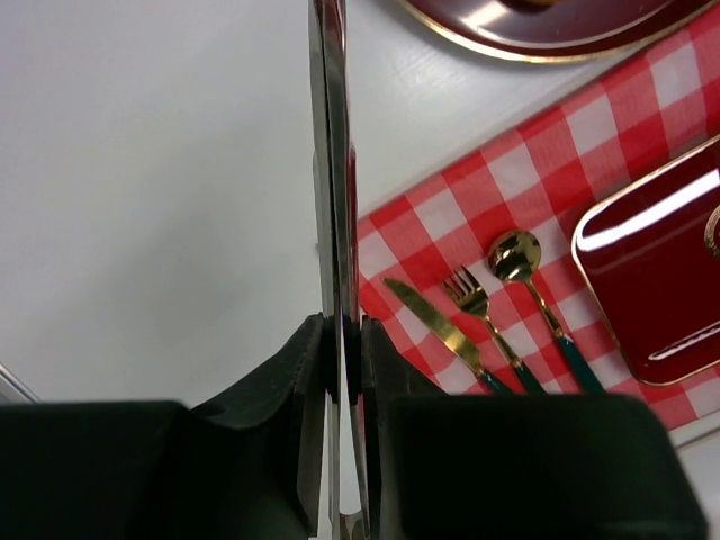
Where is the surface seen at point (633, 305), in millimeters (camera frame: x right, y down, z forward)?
(210, 27, 341)

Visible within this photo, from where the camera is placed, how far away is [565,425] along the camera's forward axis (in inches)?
1.28

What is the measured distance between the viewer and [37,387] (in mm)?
368

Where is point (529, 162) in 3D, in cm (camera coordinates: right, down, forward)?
(11.2, -7.3, 29.8)

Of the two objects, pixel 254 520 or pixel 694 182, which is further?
pixel 694 182

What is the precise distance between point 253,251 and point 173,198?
6.7 cm

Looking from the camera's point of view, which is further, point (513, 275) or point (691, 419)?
point (691, 419)

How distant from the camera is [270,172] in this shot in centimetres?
30.8

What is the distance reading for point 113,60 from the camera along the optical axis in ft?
0.925

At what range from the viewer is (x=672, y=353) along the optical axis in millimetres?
350

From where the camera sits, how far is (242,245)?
0.326 meters

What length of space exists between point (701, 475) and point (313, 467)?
1.554 ft

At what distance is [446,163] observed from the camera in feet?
1.009

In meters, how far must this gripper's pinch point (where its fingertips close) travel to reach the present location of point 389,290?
0.187

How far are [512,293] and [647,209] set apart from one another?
0.365 ft

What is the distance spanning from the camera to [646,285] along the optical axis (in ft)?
1.100

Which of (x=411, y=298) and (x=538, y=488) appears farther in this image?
(x=411, y=298)

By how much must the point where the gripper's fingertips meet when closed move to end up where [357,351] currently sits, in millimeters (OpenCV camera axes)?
(5, 4, -25)

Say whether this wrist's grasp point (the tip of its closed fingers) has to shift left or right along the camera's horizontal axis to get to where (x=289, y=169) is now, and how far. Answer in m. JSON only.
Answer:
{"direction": "left", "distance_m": 0.045}

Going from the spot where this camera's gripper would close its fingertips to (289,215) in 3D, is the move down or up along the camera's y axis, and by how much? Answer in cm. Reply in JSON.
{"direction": "up", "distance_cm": 5.8}

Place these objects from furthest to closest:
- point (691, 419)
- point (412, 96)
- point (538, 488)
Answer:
1. point (691, 419)
2. point (412, 96)
3. point (538, 488)

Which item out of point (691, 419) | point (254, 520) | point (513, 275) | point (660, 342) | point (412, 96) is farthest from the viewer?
point (691, 419)

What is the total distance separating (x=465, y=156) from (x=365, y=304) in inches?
5.02

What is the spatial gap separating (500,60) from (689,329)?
0.257 metres

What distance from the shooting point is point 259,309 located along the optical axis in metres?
0.345

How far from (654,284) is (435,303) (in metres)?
0.168

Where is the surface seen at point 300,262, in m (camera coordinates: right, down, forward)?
(-0.048, -0.006, 0.332)
